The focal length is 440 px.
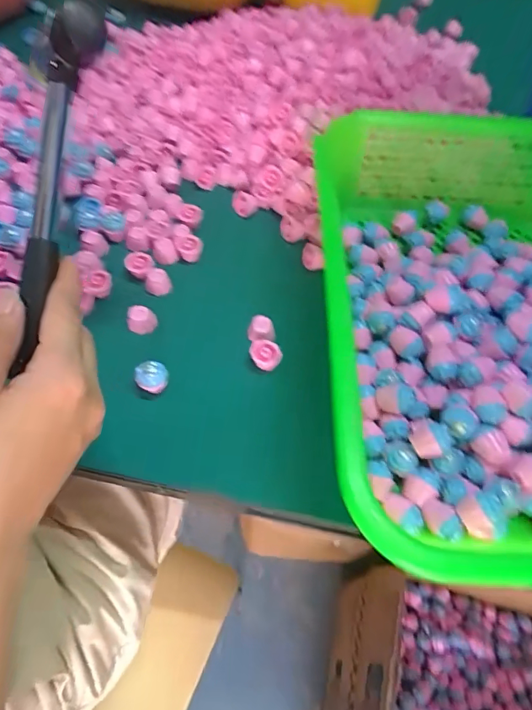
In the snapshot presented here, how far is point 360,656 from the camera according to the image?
634mm

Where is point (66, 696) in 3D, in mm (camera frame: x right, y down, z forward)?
(-143, 245, 316)

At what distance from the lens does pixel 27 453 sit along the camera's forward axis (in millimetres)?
187

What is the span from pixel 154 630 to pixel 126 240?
0.387 m

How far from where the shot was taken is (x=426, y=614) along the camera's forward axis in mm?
623

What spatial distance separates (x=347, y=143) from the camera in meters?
0.391

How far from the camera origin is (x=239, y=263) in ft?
1.243

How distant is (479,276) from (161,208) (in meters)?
0.273

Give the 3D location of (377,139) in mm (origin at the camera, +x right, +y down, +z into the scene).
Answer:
(99, -191, 391)

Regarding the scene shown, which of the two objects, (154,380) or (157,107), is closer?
(154,380)

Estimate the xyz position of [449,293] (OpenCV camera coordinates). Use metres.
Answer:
(0.130, -0.044, 0.312)

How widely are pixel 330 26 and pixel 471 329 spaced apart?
427 millimetres

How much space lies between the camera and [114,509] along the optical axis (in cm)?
37.9

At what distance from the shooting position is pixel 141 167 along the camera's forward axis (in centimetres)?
42.0

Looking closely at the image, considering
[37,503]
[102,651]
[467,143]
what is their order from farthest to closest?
1. [467,143]
2. [102,651]
3. [37,503]

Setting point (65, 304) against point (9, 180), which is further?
point (9, 180)

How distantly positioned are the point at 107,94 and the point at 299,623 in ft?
2.980

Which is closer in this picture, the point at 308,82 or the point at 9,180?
the point at 9,180

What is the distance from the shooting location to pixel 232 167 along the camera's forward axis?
429 millimetres

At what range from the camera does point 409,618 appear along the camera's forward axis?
630 millimetres

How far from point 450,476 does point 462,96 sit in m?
0.458

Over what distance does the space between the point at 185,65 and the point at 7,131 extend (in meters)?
0.197

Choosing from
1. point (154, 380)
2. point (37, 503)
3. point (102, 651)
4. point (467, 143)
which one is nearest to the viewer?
point (37, 503)
